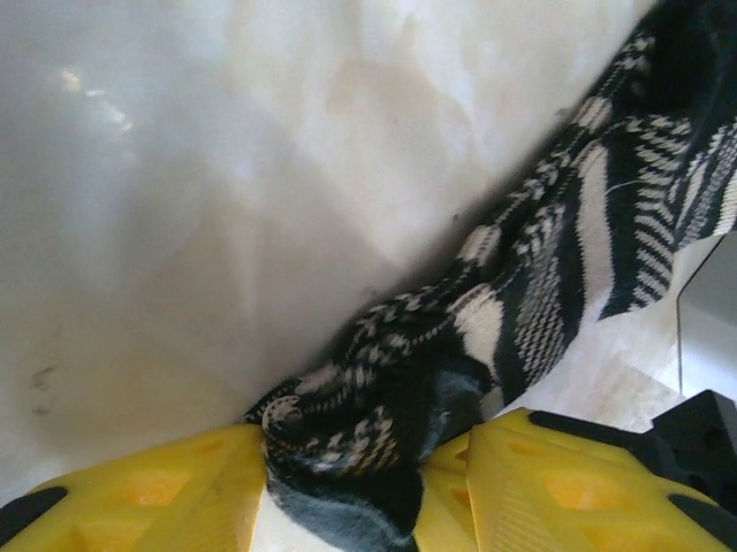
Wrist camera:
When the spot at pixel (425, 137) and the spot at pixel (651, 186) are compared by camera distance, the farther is the spot at pixel (651, 186).
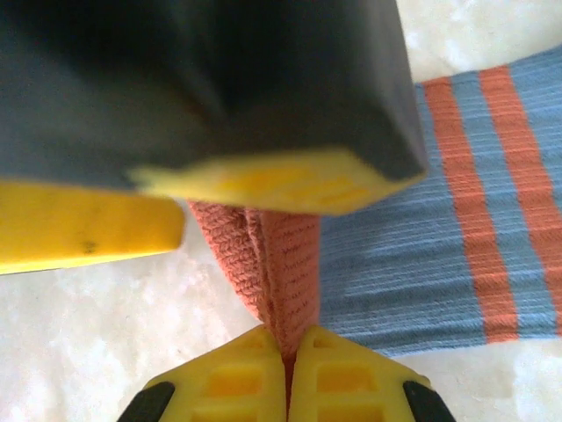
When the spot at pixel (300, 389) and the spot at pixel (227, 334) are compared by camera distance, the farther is the spot at pixel (227, 334).
